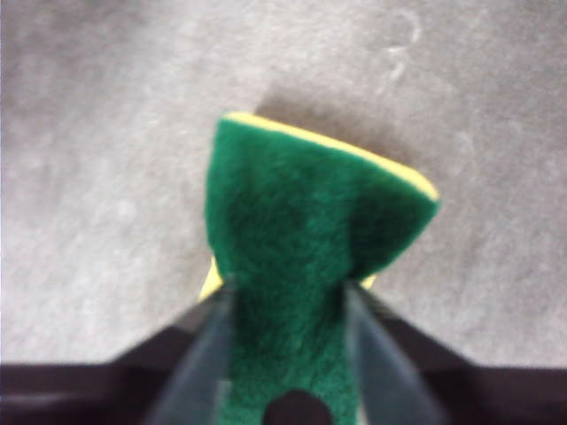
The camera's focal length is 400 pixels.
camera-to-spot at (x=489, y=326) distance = 6 inches
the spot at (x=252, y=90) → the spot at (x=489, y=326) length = 5 inches
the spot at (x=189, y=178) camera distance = 6 inches
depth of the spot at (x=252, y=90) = 6 inches
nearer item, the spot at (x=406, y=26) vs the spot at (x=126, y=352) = The spot at (x=126, y=352)
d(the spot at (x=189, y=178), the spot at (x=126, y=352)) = 3 inches
